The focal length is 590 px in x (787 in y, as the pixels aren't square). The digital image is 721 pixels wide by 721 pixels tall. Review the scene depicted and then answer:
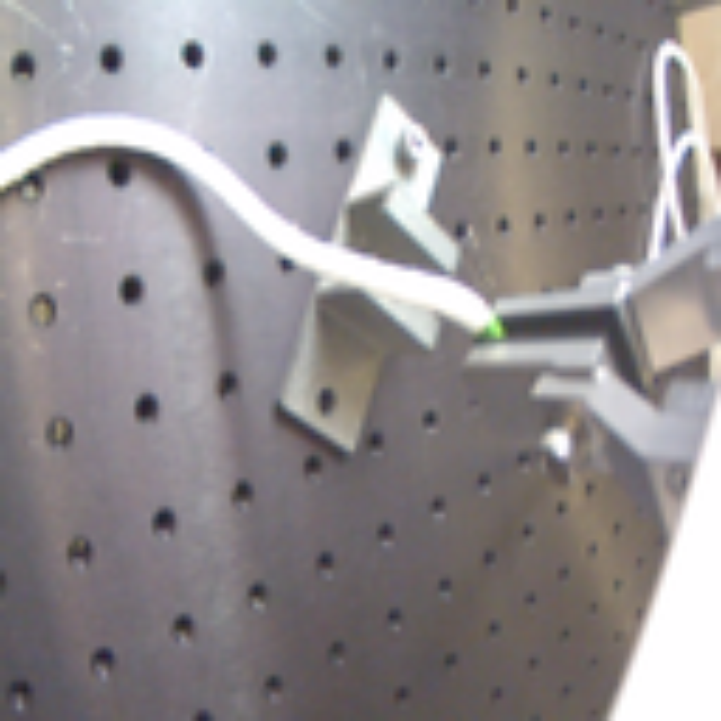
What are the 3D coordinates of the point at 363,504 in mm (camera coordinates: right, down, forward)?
(-1, 36, 200)

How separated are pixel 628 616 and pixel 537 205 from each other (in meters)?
0.187

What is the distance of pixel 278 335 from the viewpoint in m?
0.180

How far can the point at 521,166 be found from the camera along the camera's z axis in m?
0.245

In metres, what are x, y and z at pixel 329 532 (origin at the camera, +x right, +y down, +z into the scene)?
(-0.012, 0.041, 0.192)

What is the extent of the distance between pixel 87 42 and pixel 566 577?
0.858ft

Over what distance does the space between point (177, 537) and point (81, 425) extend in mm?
37

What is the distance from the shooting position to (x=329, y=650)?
0.205 metres

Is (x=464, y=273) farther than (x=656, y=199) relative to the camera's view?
No

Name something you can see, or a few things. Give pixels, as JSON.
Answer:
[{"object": "cable", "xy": [233, 188]}]

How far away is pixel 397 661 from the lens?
210 millimetres

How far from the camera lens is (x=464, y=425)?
0.744 ft

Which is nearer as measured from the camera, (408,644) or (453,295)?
(453,295)

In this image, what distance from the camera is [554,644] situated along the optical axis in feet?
0.871

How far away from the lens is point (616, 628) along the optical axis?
30.0 cm

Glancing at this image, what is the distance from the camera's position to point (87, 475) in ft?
0.482

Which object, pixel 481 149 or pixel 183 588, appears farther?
pixel 481 149

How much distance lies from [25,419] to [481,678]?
0.192 meters
